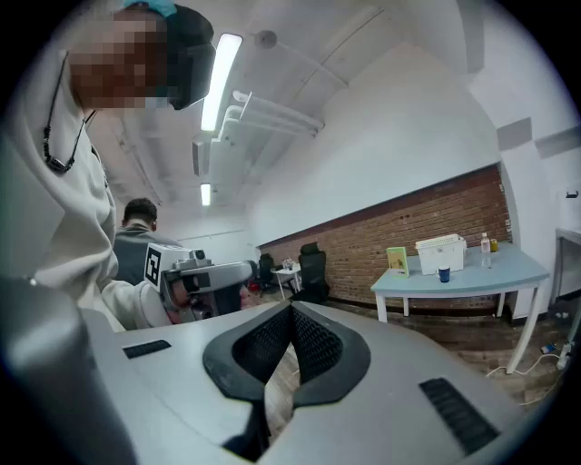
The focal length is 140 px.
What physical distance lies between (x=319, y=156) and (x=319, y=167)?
17.6 centimetres

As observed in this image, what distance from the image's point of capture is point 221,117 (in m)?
1.353

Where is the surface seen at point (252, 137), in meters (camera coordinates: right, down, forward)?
(-0.665, -1.735, 2.150)

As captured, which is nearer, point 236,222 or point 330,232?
point 330,232

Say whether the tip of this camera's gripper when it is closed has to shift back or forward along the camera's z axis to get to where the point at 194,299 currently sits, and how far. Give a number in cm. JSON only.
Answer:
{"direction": "forward", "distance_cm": 7.4}

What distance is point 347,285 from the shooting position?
211.6 cm

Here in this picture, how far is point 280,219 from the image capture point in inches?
125.63

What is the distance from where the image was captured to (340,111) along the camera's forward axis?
1482mm

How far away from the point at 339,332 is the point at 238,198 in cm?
478.6

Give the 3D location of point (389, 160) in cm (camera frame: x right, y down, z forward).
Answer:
(108.9, -79.8, 119.9)

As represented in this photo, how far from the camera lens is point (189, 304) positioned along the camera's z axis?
0.577ft

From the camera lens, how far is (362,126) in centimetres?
132.5

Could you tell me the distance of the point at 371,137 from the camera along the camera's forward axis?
128.4 cm

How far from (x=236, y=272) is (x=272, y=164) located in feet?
11.048

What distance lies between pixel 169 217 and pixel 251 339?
5.097m

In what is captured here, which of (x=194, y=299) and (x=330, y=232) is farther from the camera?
(x=330, y=232)

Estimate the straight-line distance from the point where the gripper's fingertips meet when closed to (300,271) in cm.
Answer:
225.8

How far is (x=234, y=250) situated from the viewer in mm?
4425

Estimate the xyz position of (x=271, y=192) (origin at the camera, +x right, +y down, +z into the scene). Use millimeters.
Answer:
(-443, -1011, 3332)

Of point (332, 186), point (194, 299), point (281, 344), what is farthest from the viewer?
point (332, 186)

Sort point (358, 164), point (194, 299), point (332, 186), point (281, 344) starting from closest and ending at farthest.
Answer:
point (281, 344) < point (194, 299) < point (358, 164) < point (332, 186)

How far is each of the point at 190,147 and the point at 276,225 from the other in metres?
2.500

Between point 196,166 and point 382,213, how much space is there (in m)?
2.954

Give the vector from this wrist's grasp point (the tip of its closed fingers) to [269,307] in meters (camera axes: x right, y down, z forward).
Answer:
(-0.009, 0.003, -0.010)

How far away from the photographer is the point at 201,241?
393.7 cm

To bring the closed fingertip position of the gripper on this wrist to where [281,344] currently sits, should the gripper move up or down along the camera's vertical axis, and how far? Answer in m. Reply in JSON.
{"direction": "down", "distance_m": 0.033}
